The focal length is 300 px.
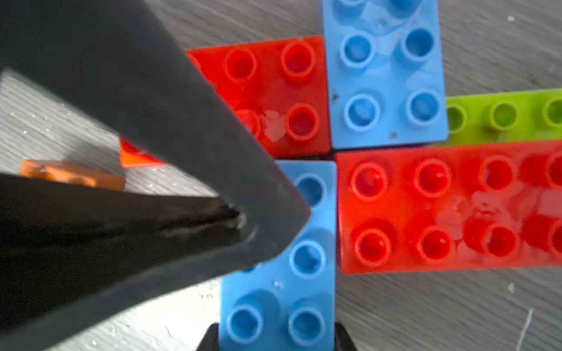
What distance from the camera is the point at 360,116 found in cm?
7.9

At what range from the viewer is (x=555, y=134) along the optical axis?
8.6 cm

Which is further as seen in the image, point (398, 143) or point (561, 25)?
point (561, 25)

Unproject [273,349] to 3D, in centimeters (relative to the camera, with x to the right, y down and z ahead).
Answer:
(-0.2, 4.1, 7.5)

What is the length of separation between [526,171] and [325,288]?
5.9cm

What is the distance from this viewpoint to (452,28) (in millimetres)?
116

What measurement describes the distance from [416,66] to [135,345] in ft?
0.489

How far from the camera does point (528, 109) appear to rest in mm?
86

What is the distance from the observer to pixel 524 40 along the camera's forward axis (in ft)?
0.373

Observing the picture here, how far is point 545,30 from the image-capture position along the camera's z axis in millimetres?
113

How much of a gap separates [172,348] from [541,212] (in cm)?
14.0

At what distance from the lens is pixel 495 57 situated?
0.115 meters

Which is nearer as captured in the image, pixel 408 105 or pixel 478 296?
pixel 408 105

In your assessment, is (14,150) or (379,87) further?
(14,150)

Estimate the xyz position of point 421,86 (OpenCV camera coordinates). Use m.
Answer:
(0.037, -0.022, 0.077)

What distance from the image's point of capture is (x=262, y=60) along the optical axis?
81 millimetres
